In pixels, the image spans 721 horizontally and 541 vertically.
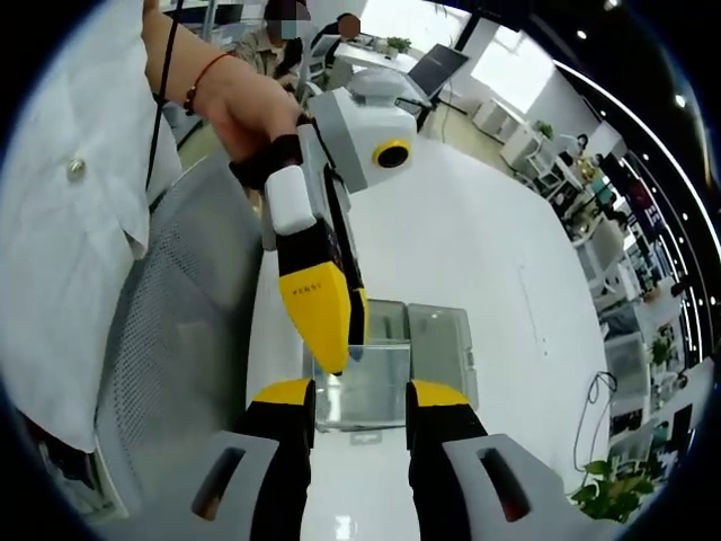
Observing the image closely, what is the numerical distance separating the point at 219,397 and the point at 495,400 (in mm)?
423

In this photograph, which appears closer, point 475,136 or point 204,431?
point 204,431

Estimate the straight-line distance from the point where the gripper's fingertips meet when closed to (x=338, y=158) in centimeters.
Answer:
14.3

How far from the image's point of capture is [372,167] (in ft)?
0.521

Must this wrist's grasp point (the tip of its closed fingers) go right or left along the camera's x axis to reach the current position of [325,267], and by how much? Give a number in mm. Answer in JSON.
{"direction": "left", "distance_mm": 21}

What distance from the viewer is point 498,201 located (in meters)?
0.656

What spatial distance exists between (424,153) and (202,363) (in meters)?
0.727

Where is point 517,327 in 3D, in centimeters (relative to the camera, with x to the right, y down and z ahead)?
(33.4, 11.1, 42.3)

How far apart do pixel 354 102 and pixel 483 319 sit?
413 millimetres

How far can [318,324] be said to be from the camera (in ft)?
0.373

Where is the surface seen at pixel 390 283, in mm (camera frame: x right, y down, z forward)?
(46, 12, 377)

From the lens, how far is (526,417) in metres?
0.327

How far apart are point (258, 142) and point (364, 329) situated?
0.174m

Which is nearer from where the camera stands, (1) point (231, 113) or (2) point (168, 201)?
(1) point (231, 113)

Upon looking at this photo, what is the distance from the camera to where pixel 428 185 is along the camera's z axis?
21.64 inches

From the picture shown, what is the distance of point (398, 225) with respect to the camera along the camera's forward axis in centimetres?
44.4

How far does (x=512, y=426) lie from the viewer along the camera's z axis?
0.310 meters

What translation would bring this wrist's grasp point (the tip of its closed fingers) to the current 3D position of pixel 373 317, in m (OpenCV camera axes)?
(0.013, -0.002, 0.213)

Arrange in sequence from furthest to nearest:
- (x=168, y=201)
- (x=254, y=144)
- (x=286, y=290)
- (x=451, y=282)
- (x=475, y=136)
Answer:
1. (x=475, y=136)
2. (x=451, y=282)
3. (x=168, y=201)
4. (x=254, y=144)
5. (x=286, y=290)

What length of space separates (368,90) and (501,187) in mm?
818

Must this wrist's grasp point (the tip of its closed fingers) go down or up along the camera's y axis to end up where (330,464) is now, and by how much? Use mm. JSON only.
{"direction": "down", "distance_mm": 172}

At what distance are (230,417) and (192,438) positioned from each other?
0.235ft

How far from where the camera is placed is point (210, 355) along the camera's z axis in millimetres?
227

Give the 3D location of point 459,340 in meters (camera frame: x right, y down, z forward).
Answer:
(0.150, 0.101, 0.336)

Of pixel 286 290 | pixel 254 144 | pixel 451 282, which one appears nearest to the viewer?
pixel 286 290

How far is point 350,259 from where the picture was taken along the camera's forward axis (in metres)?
0.189

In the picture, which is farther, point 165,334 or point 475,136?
point 475,136
